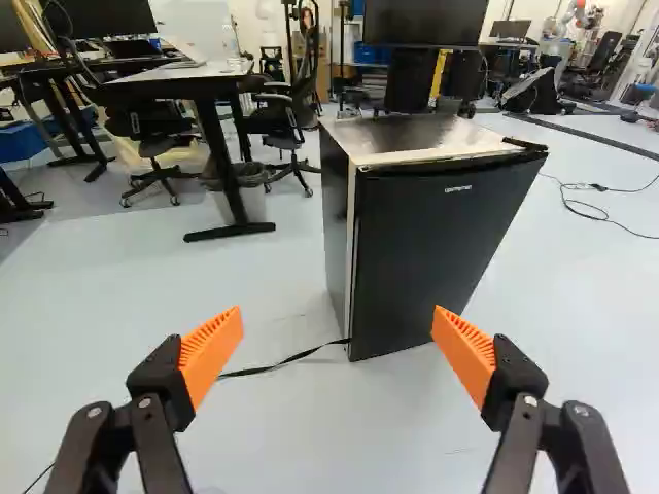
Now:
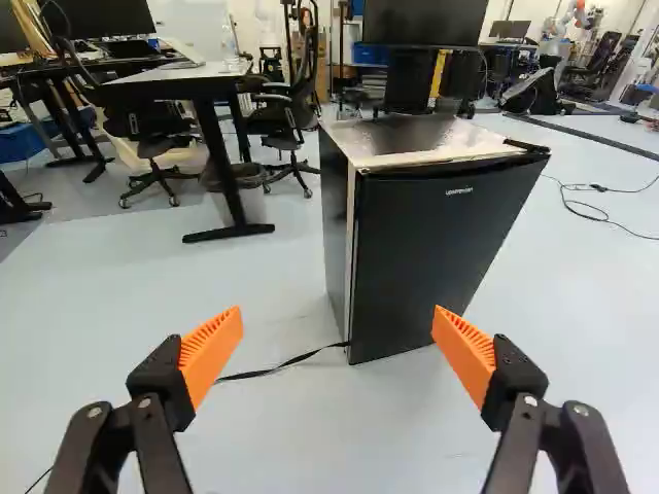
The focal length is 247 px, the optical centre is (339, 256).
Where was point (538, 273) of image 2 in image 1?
[537, 271]
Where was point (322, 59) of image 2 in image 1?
[323, 58]
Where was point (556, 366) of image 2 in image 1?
[556, 364]
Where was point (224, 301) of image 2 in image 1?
[226, 299]
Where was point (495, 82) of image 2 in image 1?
[496, 82]
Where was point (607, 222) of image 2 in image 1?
[606, 222]
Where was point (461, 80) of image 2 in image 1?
[462, 80]
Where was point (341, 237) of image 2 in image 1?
[341, 235]
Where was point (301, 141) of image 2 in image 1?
[301, 140]
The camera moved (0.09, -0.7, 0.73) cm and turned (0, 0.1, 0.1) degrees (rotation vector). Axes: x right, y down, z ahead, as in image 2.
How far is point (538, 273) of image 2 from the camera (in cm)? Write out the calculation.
Match in image 1: (537, 271)
Lens distortion: small
Without the rotation = (537, 271) rotated by (0, -0.1, -0.1) degrees = (536, 271)
Disparity in x = 536 - 538 = -2 px, too small to triangulate
Estimated depth: about 138.0 cm
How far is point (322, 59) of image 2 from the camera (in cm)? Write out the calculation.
Match in image 1: (323, 58)
Lens distortion: small
Without the rotation = (323, 58) rotated by (0, -0.1, -0.1) degrees = (322, 58)
Disparity in y = 58 - 59 = -1 px, too small to triangulate
Estimated depth: about 430.2 cm
